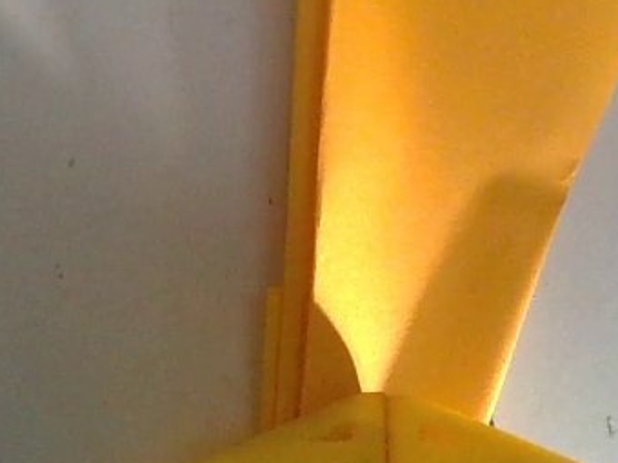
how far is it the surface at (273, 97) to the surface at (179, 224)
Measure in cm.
1.8 cm

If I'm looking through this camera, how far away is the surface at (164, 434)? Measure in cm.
8.5 cm

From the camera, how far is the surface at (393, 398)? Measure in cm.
9.2 cm

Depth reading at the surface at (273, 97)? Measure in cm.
8.5 cm

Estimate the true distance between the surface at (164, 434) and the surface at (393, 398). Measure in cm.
2.8 cm

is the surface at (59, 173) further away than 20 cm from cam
No

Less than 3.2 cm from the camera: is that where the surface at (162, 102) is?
No

